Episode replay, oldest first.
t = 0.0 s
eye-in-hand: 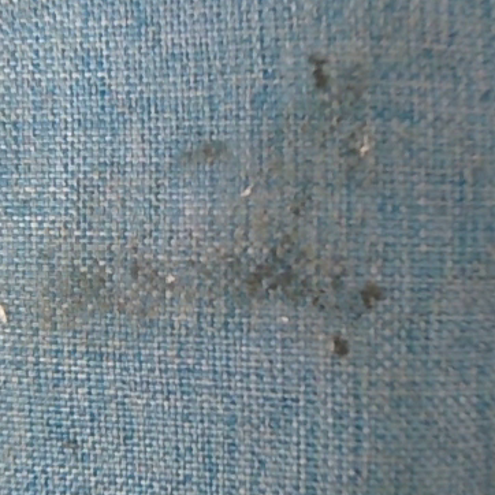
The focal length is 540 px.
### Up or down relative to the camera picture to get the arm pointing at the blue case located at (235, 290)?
up

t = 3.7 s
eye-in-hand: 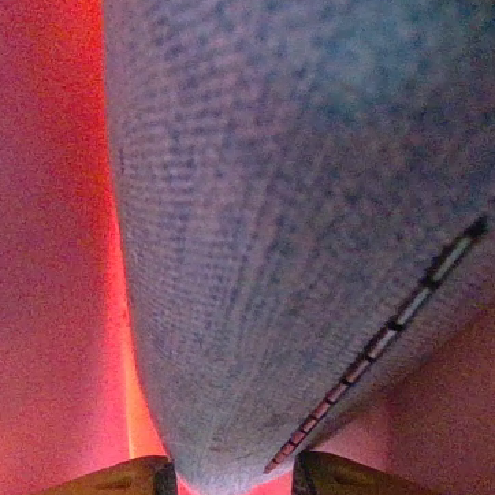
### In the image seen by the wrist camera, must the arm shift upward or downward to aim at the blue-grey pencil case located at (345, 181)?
up

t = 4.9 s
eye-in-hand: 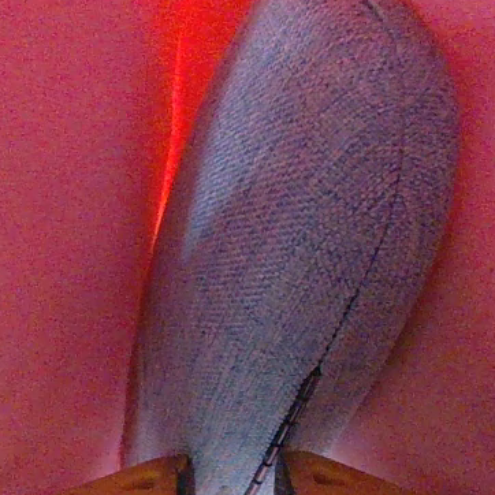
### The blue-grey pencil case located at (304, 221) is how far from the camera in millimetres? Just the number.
69

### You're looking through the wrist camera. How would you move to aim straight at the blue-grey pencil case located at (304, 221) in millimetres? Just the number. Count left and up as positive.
(-9, +49)

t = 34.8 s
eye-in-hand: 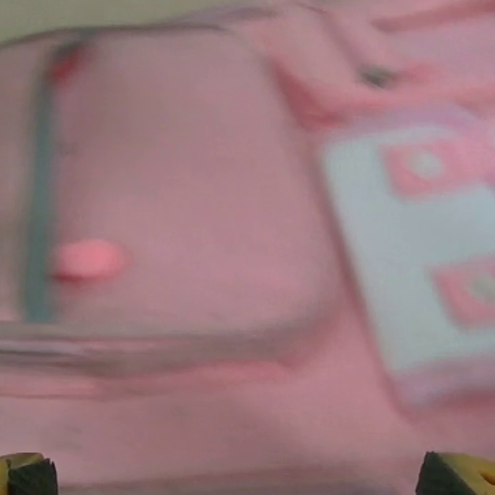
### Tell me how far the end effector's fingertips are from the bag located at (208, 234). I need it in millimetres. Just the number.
119

